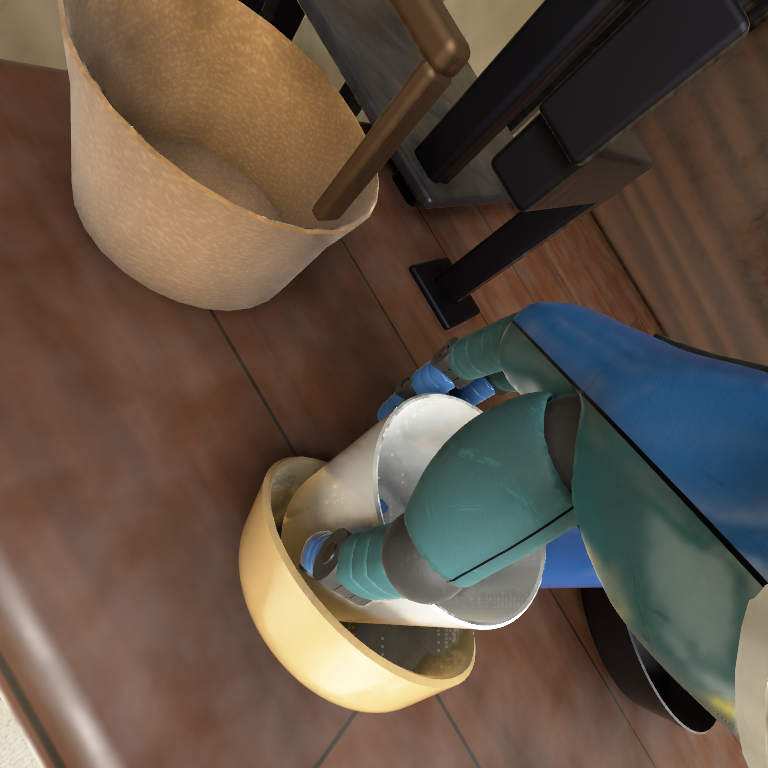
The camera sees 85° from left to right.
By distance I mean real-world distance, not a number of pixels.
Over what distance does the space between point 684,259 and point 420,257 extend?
731 millimetres

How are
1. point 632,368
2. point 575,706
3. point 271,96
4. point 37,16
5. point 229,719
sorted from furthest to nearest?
1. point 37,16
2. point 575,706
3. point 271,96
4. point 229,719
5. point 632,368

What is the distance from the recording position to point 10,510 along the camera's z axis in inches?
6.28

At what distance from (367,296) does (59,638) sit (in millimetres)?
271

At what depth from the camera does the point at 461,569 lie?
3.54 inches

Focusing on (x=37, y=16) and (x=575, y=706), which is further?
(x=37, y=16)

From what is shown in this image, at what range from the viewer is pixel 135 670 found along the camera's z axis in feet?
0.54

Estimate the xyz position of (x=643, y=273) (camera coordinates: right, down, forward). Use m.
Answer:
(0.560, -0.238, 0.897)

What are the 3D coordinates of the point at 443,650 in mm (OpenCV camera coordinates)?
(27, 119, 186)

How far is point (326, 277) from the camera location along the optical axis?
0.32 meters

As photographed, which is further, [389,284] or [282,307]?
[389,284]

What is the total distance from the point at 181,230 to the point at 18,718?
7.78 inches

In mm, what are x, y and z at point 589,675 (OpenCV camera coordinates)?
(164, 233, 332)

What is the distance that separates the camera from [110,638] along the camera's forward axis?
163mm

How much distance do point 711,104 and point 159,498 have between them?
3.435ft

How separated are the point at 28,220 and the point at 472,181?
0.42 m

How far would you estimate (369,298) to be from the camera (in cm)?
34.1

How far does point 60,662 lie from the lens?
15.3 centimetres

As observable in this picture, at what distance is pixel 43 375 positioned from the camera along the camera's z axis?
0.18m

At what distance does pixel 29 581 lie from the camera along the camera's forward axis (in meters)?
0.15

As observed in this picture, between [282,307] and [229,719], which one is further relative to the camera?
[282,307]

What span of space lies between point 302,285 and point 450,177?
22.7 centimetres

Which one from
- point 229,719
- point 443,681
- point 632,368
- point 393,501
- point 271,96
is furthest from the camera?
point 271,96
